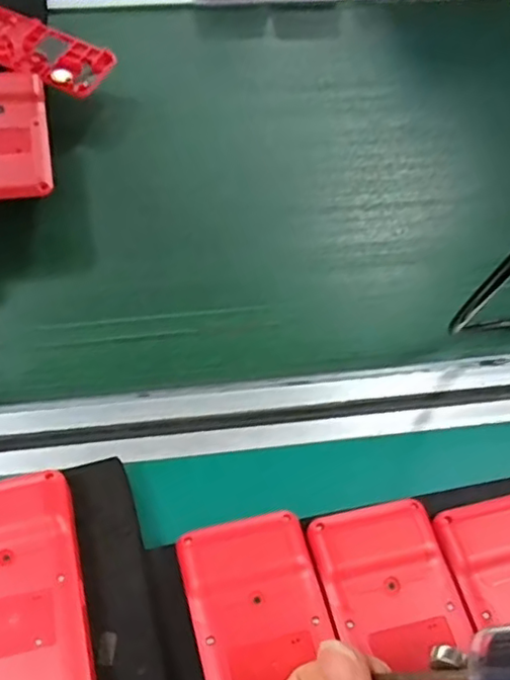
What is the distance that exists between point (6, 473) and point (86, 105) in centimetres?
30.7

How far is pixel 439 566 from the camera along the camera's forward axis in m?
0.293

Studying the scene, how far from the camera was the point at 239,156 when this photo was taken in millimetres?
520

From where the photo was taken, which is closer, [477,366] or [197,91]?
[477,366]

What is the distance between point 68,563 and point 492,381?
10.73 inches

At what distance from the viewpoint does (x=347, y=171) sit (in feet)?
1.673

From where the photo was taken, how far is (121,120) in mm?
514

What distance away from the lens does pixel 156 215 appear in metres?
0.472

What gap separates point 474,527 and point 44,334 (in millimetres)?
278

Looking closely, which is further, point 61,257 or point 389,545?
point 61,257

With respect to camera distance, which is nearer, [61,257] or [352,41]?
[61,257]

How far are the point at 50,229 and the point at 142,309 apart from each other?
9.3cm

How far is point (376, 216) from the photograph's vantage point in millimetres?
476

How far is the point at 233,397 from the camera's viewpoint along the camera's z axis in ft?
1.215

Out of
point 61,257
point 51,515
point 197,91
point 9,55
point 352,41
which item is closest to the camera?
point 51,515

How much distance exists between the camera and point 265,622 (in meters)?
0.269

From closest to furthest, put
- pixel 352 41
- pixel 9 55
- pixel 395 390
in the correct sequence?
pixel 395 390
pixel 9 55
pixel 352 41

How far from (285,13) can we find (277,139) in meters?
0.164

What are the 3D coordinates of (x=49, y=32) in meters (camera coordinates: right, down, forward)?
(-0.164, -0.237, 0.520)

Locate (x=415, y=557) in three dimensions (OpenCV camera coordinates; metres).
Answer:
(0.077, 0.106, 0.293)

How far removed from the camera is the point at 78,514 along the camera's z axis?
29.9 cm

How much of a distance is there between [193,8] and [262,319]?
0.359 meters

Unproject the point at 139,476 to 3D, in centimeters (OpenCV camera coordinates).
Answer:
(-6.4, 7.5, 32.9)
